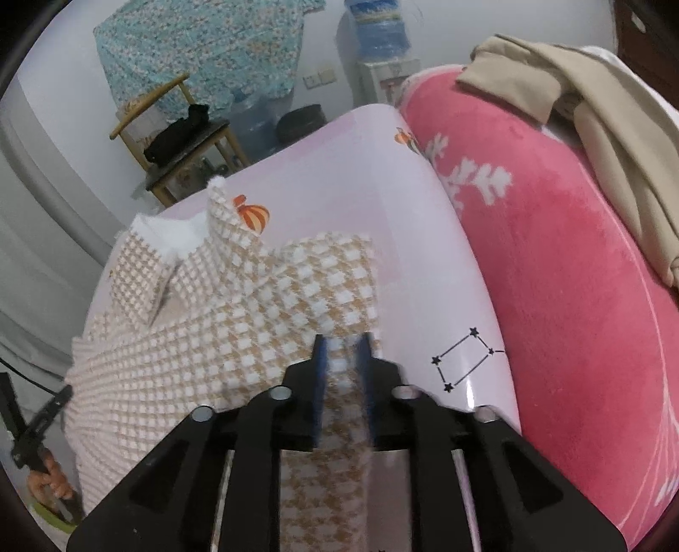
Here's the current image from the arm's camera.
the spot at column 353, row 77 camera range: 110.8 centimeters.
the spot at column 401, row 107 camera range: 27.4 centimeters.
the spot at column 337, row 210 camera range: 21.6 centimeters.
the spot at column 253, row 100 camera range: 107.6 centimeters.
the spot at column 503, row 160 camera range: 16.2 centimeters.
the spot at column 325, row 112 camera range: 125.8 centimeters.
